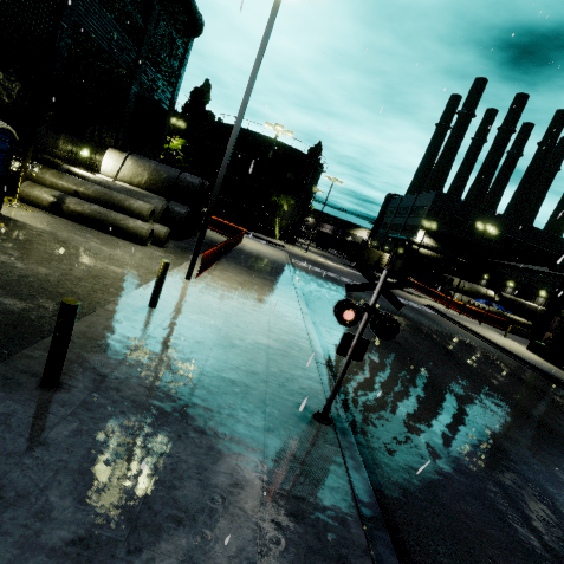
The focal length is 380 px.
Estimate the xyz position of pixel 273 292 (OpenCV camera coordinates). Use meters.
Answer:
(-0.40, 0.48, 16.17)

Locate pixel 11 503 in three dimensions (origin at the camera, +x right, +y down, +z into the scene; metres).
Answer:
(-2.34, 1.91, 3.06)

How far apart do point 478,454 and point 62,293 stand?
982cm

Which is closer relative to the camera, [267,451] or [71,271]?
[267,451]

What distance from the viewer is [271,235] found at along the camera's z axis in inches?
2089

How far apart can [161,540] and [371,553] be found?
7.57 ft

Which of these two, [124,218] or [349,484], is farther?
[124,218]

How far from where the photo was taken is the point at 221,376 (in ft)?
22.4

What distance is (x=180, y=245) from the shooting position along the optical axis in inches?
792

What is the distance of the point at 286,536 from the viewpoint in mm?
3892

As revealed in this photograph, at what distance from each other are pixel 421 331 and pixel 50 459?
70.3 feet

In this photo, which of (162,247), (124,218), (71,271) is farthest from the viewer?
(162,247)

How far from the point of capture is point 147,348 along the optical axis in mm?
6796

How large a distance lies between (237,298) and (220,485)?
29.0 feet

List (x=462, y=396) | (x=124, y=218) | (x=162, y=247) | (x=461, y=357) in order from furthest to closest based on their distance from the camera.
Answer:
(x=461, y=357)
(x=162, y=247)
(x=124, y=218)
(x=462, y=396)

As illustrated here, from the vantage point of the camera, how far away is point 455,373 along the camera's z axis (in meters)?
15.3

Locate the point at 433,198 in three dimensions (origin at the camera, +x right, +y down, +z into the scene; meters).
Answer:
(23.04, -12.78, 60.17)

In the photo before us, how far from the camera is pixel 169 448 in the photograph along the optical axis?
14.7 feet

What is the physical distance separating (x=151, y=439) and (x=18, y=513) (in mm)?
1632

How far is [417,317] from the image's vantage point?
92.7 ft

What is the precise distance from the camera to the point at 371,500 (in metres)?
4.98

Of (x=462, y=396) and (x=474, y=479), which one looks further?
(x=462, y=396)

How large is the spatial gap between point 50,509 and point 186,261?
13774 millimetres
